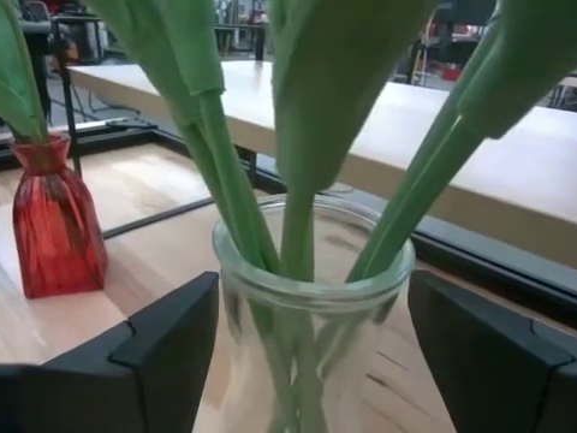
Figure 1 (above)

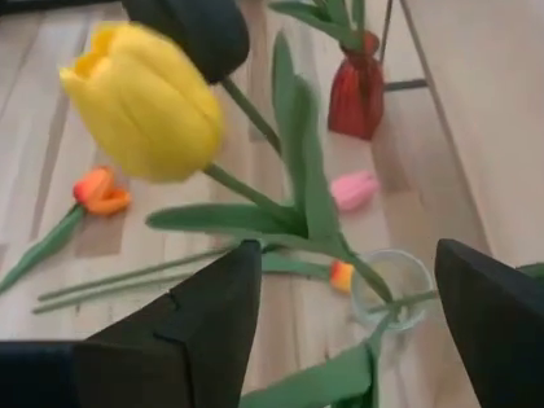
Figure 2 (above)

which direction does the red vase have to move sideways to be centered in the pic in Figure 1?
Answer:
Right
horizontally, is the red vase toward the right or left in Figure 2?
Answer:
Right
